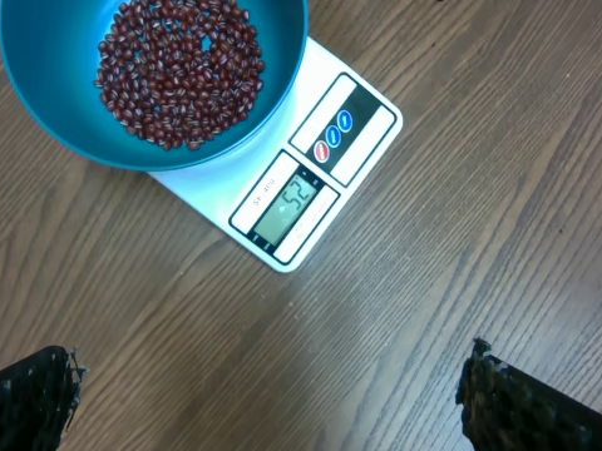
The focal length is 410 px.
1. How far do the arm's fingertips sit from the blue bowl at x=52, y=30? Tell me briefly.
Roughly 0.260 m.
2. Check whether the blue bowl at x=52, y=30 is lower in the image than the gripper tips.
No.
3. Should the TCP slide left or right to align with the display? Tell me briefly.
From what I can see, right.
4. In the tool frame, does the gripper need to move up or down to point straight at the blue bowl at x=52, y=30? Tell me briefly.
Go up.
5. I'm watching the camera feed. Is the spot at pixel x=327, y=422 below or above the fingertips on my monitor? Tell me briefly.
The spot at pixel x=327, y=422 appears below the fingertips in the image.
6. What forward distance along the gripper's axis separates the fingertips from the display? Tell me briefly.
0.207 m in the pointing direction.
